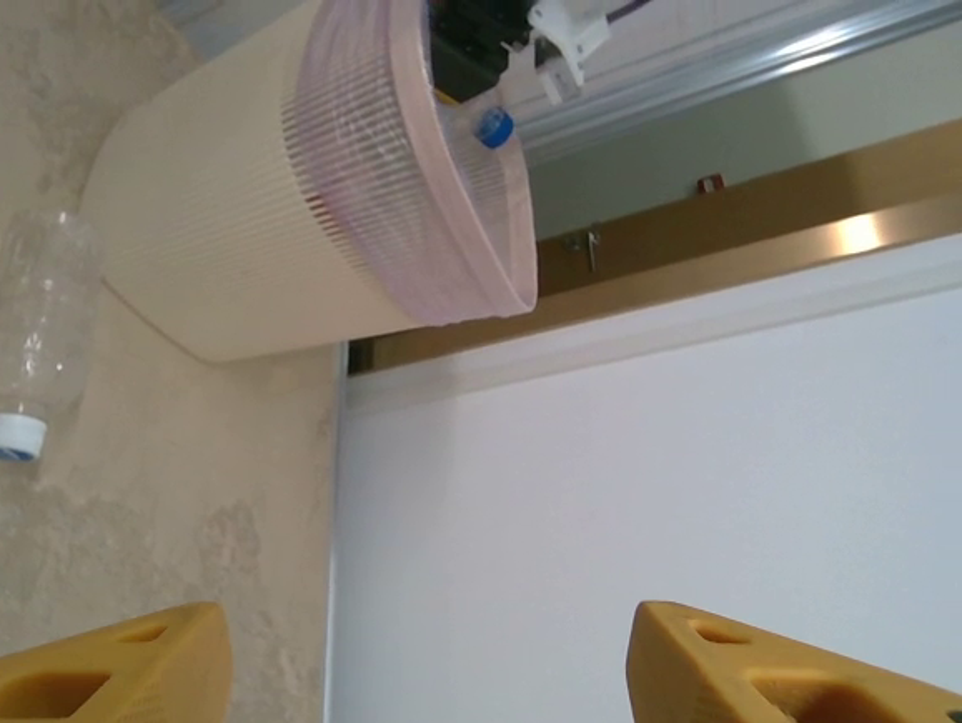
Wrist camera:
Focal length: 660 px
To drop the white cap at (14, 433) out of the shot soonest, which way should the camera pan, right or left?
right
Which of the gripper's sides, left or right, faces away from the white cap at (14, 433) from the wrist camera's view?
right
